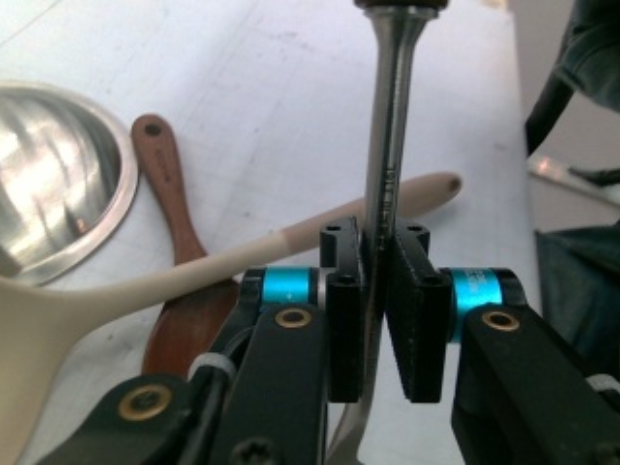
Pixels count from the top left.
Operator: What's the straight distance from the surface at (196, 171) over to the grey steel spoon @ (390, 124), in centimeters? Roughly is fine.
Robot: Roughly 19 cm.
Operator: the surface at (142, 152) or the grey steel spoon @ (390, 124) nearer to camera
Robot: The grey steel spoon @ (390, 124) is nearer.
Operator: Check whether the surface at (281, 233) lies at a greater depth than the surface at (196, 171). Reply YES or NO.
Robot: NO
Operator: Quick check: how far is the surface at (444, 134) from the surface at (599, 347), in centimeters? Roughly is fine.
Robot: I get 21 cm.
